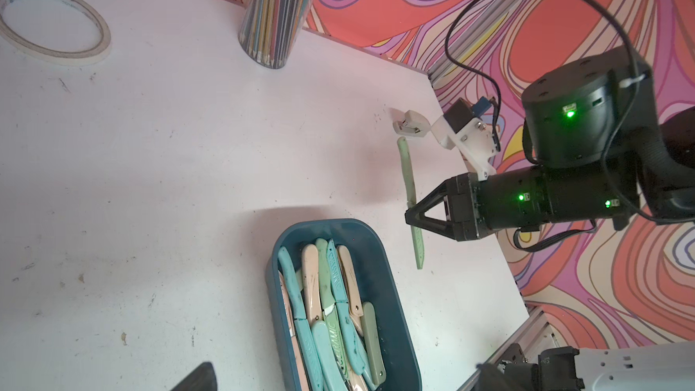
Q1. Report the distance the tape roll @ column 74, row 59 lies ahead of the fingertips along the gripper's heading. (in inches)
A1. 10.4 in in the pointing direction.

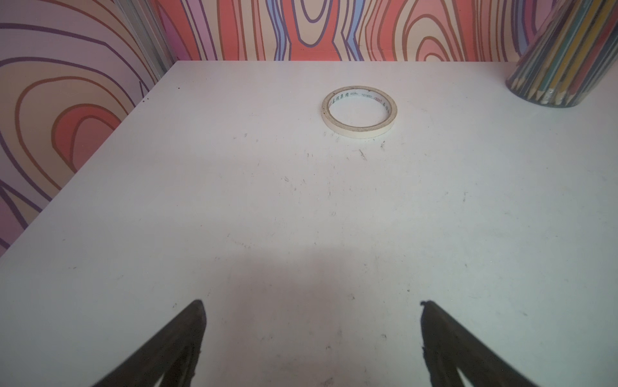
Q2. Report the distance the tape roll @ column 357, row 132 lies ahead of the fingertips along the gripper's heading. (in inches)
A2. 7.1 in in the pointing direction.

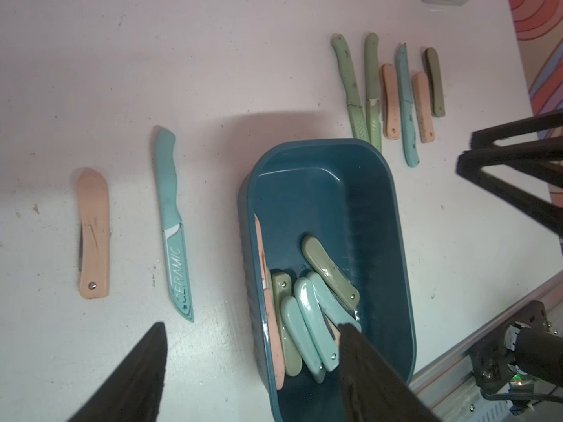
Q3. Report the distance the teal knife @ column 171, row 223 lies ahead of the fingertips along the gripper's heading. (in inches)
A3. 5.6 in in the pointing direction.

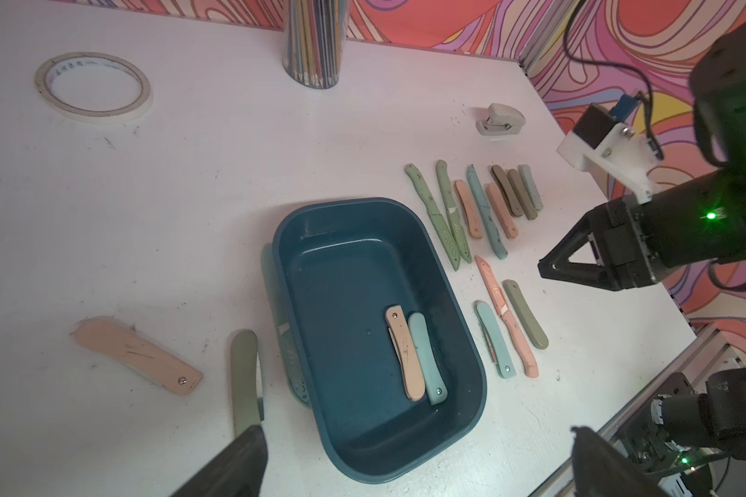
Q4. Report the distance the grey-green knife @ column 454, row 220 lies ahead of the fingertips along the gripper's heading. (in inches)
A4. 14.5 in in the pointing direction.

